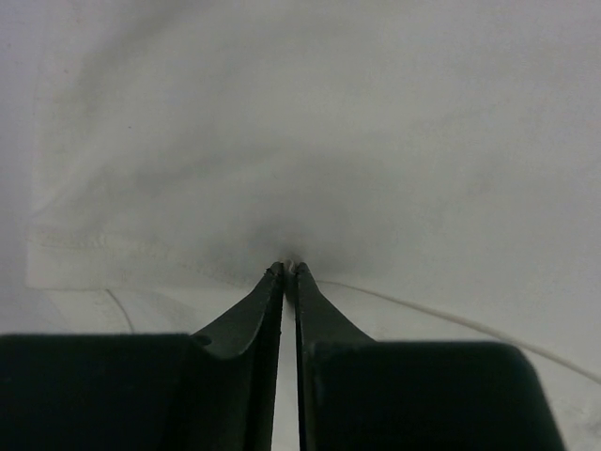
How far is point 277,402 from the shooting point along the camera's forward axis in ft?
0.592

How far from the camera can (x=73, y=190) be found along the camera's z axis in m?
0.138

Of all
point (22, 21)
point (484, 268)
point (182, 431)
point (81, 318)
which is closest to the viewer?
point (182, 431)

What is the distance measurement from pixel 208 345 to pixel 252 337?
0.035ft

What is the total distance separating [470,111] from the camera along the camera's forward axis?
4.71 inches

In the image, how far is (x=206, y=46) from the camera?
114mm

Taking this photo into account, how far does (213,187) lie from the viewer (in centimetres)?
13.5

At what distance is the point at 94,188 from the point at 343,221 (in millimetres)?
95

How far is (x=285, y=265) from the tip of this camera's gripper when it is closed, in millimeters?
10

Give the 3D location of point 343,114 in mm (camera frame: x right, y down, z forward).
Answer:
(12, -38, 122)

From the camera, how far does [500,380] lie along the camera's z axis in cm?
3.2

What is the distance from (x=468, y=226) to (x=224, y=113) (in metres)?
0.097

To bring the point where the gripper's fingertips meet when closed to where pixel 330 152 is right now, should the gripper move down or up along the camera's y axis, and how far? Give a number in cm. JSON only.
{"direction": "up", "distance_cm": 5.1}

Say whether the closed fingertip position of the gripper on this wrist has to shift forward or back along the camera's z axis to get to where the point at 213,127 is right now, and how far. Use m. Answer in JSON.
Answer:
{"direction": "back", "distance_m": 0.023}

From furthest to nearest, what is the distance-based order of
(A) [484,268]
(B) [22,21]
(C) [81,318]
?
1. (C) [81,318]
2. (A) [484,268]
3. (B) [22,21]

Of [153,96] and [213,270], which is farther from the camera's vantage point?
[213,270]

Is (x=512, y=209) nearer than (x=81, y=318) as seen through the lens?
Yes

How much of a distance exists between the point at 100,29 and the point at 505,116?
0.436 ft

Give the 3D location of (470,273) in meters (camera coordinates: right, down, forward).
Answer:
(0.066, 0.018, 0.146)

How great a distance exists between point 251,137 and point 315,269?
5.7 centimetres

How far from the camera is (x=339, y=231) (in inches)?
5.53

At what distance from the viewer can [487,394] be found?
0.103ft

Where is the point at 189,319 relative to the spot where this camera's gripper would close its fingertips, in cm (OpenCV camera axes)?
(-4.4, 1.6, 1.4)

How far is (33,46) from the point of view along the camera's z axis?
0.382 feet

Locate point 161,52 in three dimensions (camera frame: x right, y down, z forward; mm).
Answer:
(-46, -56, 116)
